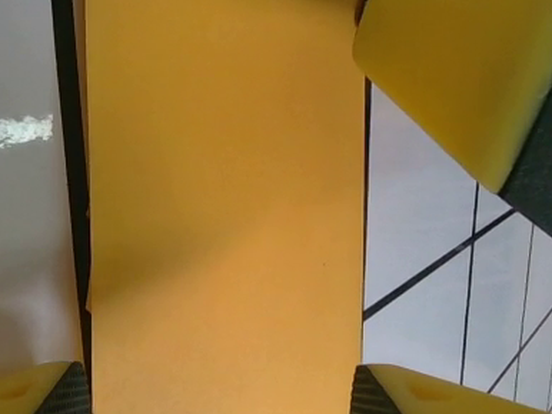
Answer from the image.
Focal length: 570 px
Seen from the camera, the sheet at 222,196 lies at a depth of 5 inches.
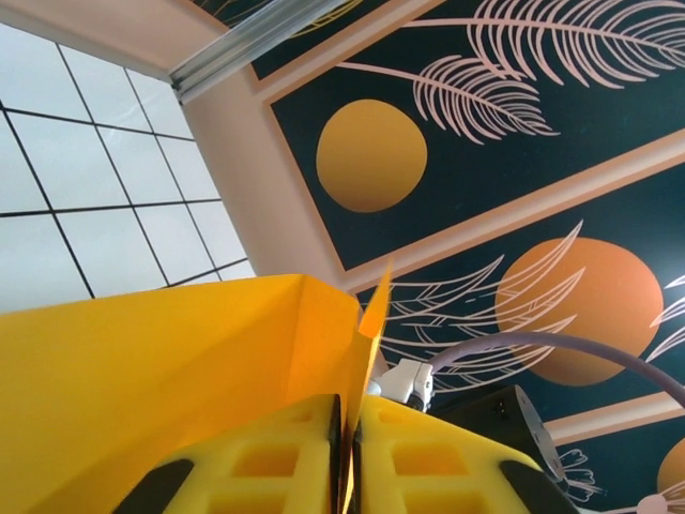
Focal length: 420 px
Seen from the camera, the spot at 533,28 lies at a depth of 23 inches.
